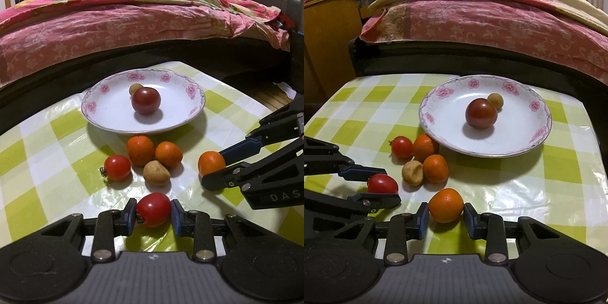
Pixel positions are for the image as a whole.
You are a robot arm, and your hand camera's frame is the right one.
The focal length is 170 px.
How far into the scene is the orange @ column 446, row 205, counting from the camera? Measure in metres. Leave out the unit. 0.14
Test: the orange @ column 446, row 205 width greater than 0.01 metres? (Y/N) Y
